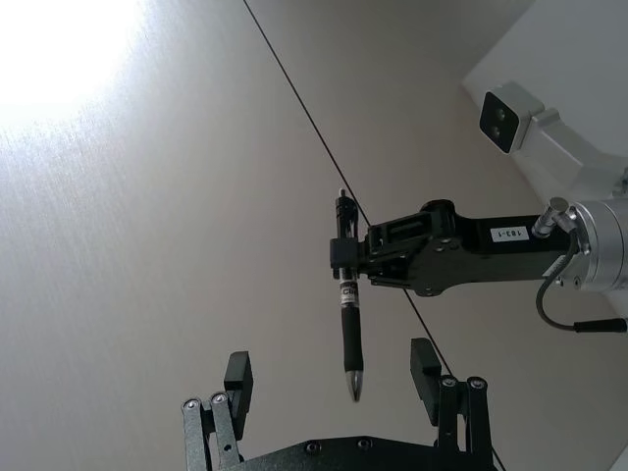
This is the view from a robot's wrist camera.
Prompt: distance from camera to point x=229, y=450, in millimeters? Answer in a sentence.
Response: The depth of point x=229, y=450 is 139 mm.

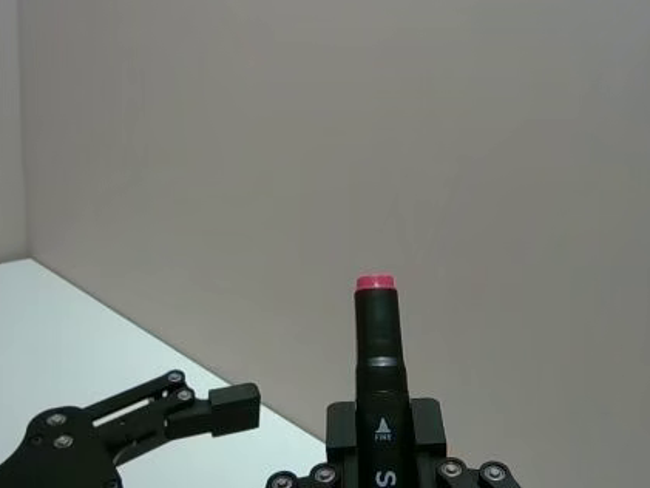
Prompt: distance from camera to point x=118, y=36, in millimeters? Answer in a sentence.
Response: The depth of point x=118, y=36 is 592 mm.

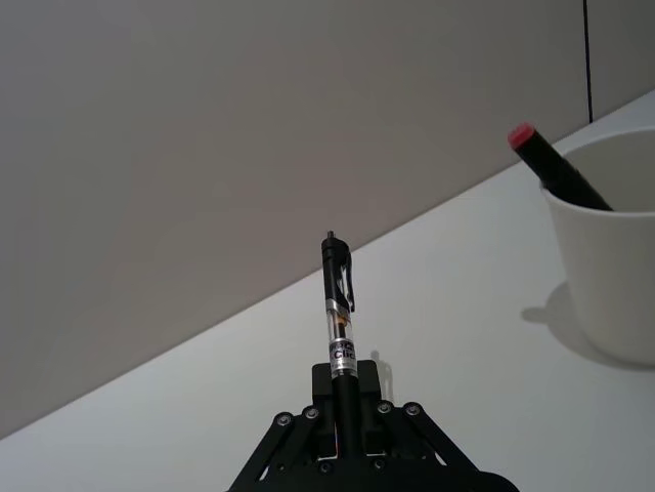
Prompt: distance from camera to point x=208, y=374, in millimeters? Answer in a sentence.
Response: The depth of point x=208, y=374 is 354 mm.

